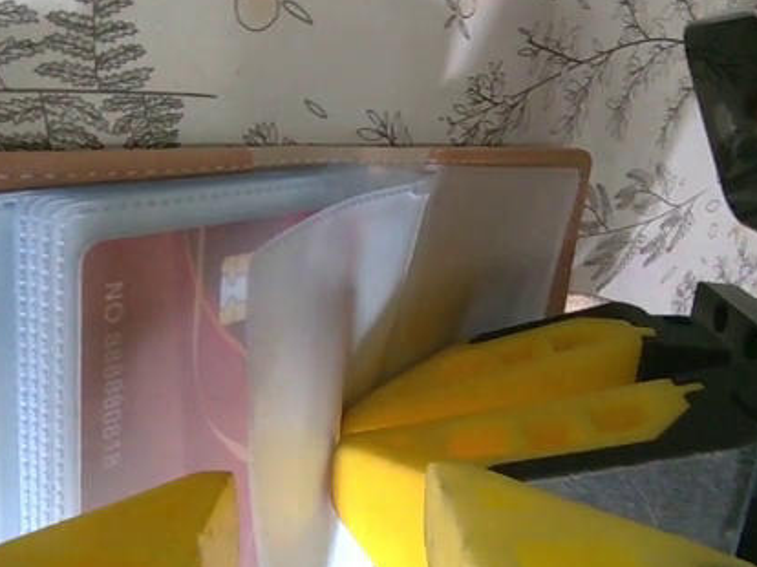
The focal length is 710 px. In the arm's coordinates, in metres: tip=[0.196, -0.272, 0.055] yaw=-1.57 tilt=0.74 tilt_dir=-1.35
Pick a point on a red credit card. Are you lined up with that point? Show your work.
Red credit card: at (167, 352)
Spot straight below the gripper: (207, 413)
Gap right in the picture ≈ -0.006 m
Gap up in the picture ≈ 0.013 m
Picture right, in the arm's axes = (cos(yaw), sin(yaw)) = (cos(-1.57), sin(-1.57)) = (0.001, -1.000)
Picture up, in the arm's axes = (-sin(yaw), cos(yaw)) = (1.000, 0.001)
Move = gap right * picture right + gap up * picture up = -0.006 * (0.001, -1.000) + 0.013 * (1.000, 0.001) = (0.013, 0.006) m
Goal = tip + move = (0.196, -0.272) + (0.013, 0.006) = (0.209, -0.266) m
Distance to move = sqrt(0.013^2 + 0.006^2) = 0.014 m
Lined up (within 0.02 m)? 0.014 < 0.02, so yes
